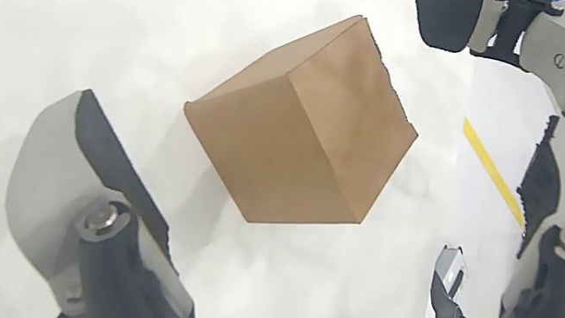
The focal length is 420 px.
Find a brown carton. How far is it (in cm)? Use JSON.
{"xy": [306, 135], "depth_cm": 18.7}
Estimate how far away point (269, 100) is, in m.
0.187
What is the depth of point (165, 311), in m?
0.066
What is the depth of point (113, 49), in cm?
20.1
